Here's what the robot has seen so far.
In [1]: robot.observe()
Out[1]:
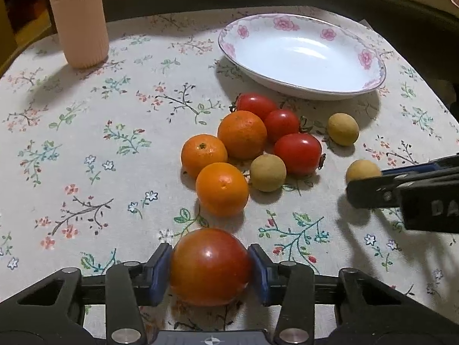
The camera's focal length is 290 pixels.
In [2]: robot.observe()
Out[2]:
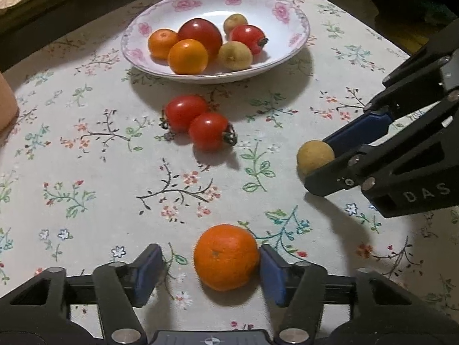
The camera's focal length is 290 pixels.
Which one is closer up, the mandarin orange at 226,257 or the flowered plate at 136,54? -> mandarin orange
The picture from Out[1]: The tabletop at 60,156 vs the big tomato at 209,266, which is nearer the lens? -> big tomato
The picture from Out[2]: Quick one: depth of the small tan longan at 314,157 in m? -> 0.176
